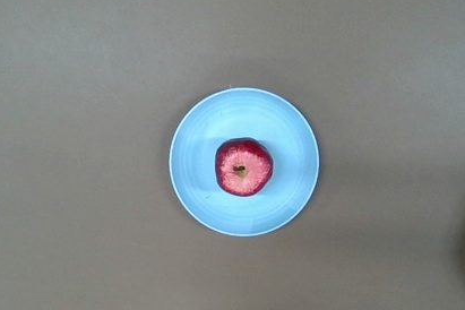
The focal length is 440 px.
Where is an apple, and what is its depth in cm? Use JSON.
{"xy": [244, 163], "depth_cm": 52.5}
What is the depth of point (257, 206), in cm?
61.0
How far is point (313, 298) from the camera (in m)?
0.65
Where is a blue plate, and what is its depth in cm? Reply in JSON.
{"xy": [242, 112], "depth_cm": 58.6}
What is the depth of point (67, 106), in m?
0.60
